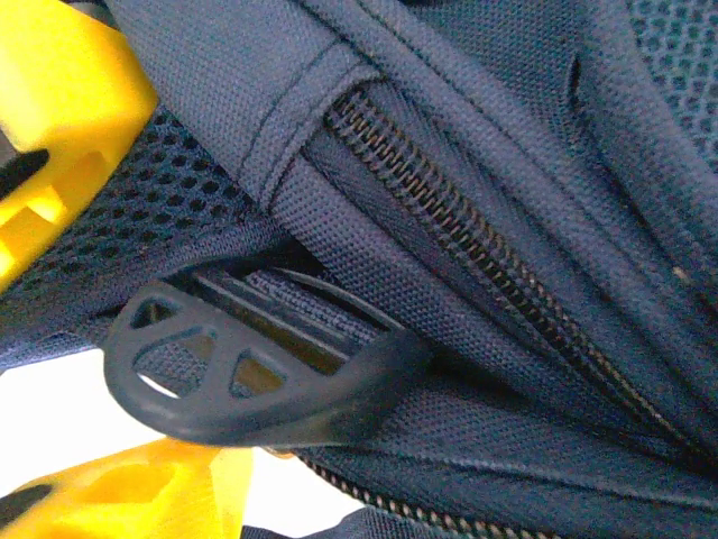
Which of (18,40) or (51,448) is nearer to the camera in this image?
(18,40)

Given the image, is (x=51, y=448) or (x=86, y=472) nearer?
(x=86, y=472)

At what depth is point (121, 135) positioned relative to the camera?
0.227ft

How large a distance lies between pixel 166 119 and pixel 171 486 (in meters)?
0.06

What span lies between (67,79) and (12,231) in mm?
23

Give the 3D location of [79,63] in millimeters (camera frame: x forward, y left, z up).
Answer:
(65, 42, 31)

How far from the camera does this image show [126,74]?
72mm

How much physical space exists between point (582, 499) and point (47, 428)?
23.5 cm

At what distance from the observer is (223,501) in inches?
2.99

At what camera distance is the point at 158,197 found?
7.8 centimetres

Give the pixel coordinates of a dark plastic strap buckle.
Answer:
(242, 381)

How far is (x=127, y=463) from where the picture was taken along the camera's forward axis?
0.233 feet

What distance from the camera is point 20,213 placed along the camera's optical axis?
62mm

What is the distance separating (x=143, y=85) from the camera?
0.07 m

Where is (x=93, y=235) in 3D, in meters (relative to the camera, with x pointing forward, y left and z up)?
(0.075, 0.045, 0.006)

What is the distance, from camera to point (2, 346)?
0.07m
